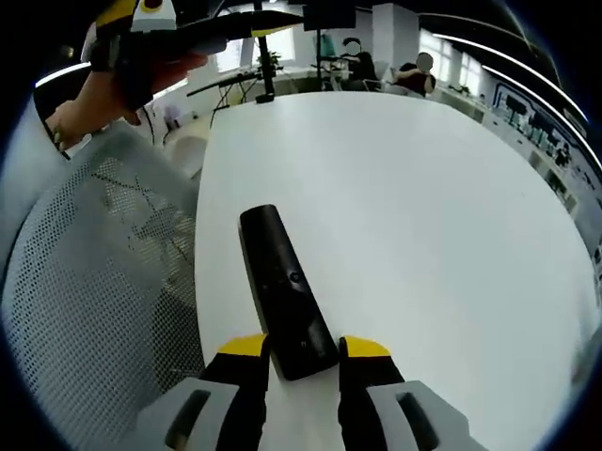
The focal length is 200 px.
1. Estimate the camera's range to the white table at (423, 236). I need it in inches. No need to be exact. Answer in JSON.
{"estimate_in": 7}
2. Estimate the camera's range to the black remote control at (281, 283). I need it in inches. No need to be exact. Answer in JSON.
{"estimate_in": 5}
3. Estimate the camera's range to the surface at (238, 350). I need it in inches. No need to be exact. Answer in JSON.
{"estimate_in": 3}
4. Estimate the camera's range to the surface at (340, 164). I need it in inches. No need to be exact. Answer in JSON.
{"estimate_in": 10}
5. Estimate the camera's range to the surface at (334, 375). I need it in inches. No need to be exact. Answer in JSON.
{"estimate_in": 4}
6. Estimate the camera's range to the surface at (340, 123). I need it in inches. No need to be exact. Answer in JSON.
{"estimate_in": 14}
